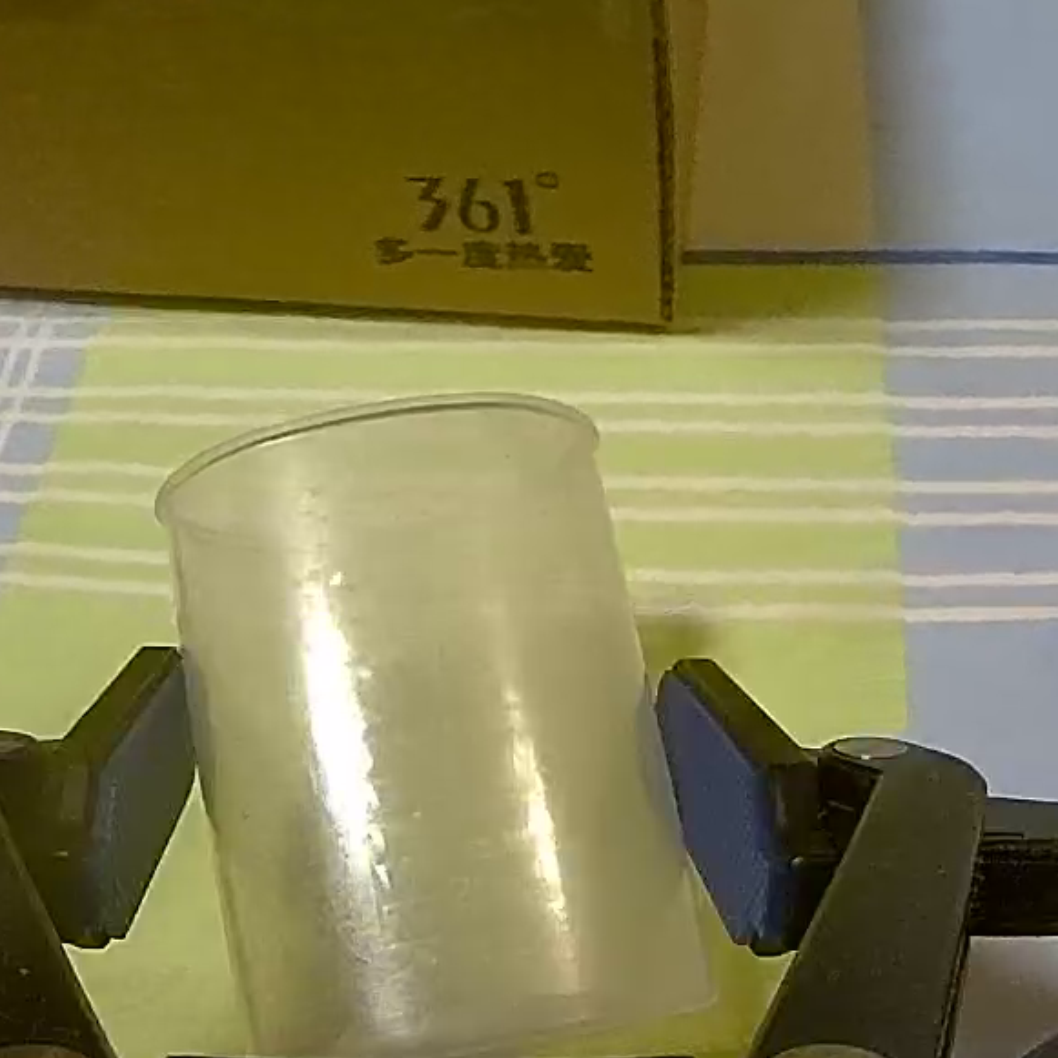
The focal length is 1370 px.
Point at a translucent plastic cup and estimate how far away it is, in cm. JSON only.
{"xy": [436, 789], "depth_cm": 12.2}
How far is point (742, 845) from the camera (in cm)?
10.3
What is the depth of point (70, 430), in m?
0.244
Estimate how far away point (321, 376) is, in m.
0.244
